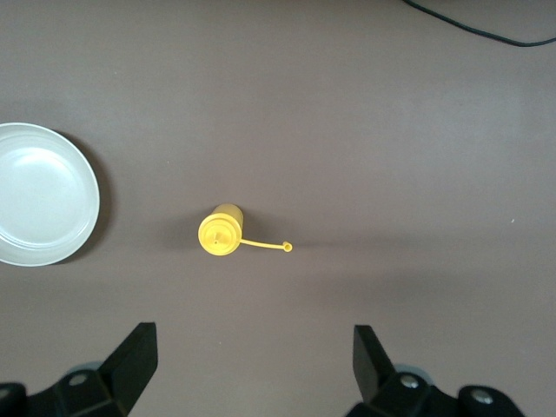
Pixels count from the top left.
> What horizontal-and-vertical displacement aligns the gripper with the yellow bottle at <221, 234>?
left by 5.0 cm and up by 1.1 cm
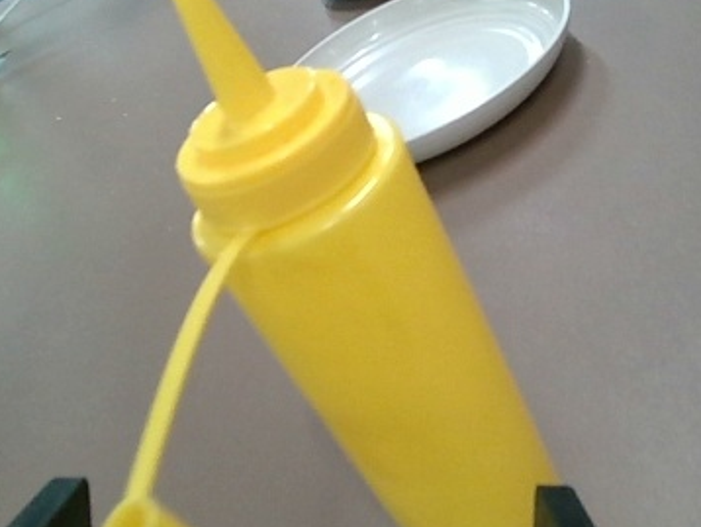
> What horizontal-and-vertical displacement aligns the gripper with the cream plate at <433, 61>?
right by 5.4 cm and up by 12.5 cm
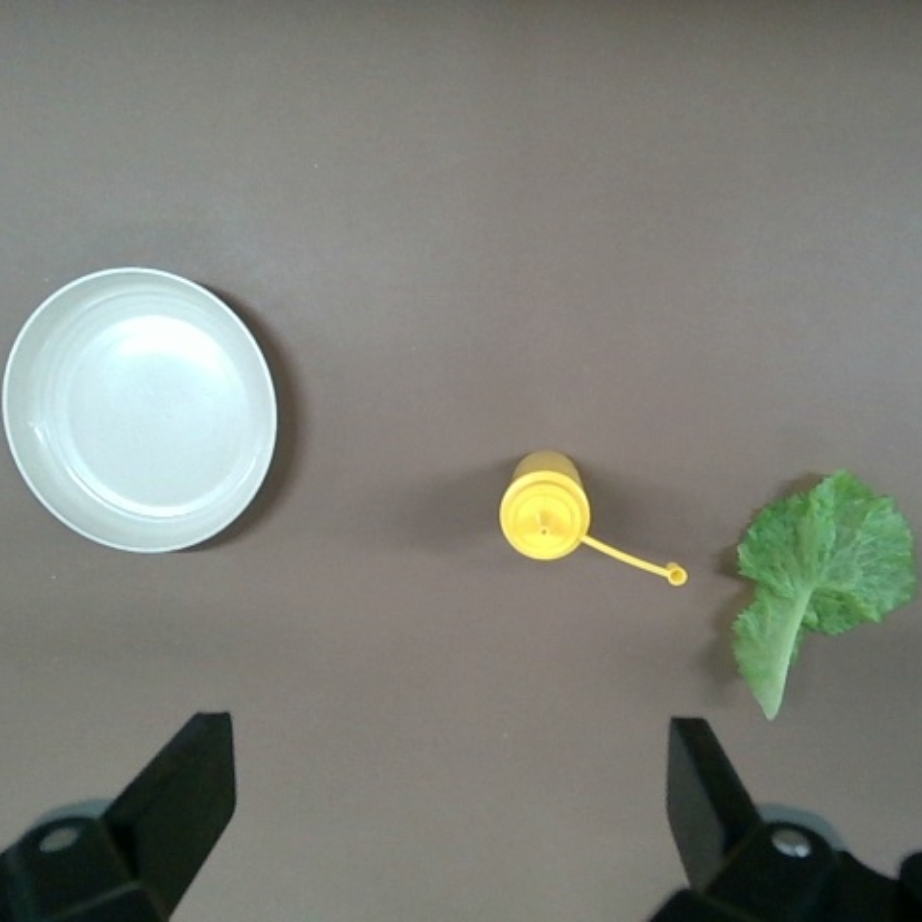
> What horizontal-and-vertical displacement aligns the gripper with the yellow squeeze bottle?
right by 3.3 cm and up by 1.4 cm
